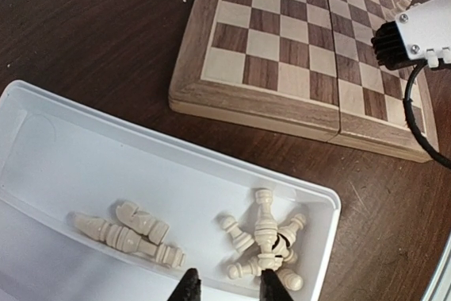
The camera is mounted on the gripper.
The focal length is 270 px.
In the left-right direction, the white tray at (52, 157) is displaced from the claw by 14.4 cm to the left.
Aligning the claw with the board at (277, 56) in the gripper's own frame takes 4.0 cm to the right and 6.3 cm up.
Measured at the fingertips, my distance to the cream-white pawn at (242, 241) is 9.0 cm.
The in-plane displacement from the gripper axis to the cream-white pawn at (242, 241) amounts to 0.8 cm to the right and 5.1 cm down.
